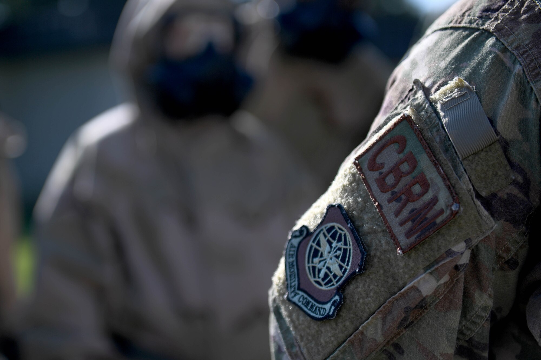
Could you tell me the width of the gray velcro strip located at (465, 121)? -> approximately 3.0 cm
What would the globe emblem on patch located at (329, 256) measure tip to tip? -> approximately 5.3 cm
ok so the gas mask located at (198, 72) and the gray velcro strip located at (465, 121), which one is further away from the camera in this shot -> the gas mask
